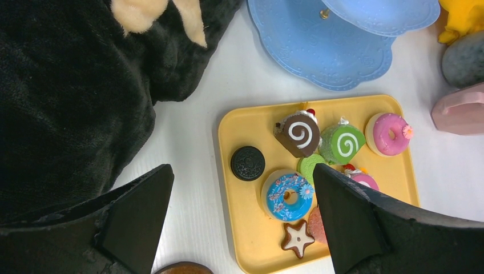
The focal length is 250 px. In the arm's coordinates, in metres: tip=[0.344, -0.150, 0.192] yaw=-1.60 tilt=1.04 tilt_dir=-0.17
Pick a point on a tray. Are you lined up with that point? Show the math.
Tray: at (229, 131)
Where the gripper would land if it went straight down: (210, 171)
Error right in the image ≈ 0.024 m
Error up in the image ≈ 0.054 m
Image right, in the arm's axes = (cos(yaw), sin(yaw)) = (cos(-1.60), sin(-1.60)) = (-0.029, -1.000)
Image up, in the arm's axes = (-sin(yaw), cos(yaw)) = (1.000, -0.029)
Move = error right * image right + error up * image up = 0.024 * (-0.029, -1.000) + 0.054 * (1.000, -0.029) = (0.053, -0.026) m
Goal = tip + move = (0.344, -0.150) + (0.053, -0.026) = (0.397, -0.176) m
Distance to move = sqrt(0.053^2 + (-0.026)^2) = 0.059 m
Lined up (within 0.02 m)? 0.059 >= 0.02, so no
